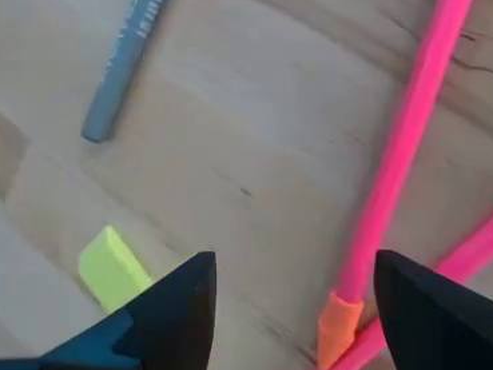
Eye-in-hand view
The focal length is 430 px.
Q: in the gripper's own frame, how should the end effector translate to align with the green eraser? Give it in centimetres. Return JSON. Use signs: + is right and up.
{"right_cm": -6.2, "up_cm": -2.7}
What's the move from fingertips to the long pink pencil near x=341, y=313, per gripper axis? Give it in centimetres. Return JSON. Positive means right and up and forward.
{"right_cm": 1.4, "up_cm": -2.2, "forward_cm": 1.1}
what depth is the green eraser at
Give it in centimetres. Return JSON.
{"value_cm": 15.5}
